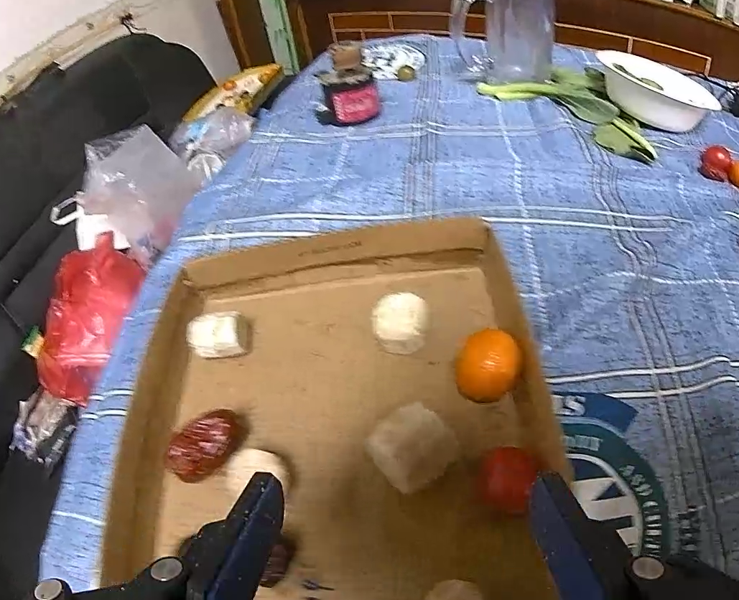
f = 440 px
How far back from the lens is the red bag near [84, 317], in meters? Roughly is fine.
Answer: 0.56 m
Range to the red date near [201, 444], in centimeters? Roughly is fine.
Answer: 20 cm
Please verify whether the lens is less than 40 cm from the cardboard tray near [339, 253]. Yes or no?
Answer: yes
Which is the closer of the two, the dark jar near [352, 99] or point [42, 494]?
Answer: the dark jar near [352, 99]
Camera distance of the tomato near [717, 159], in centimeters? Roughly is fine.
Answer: 33 cm
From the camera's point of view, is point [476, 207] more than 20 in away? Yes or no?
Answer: no
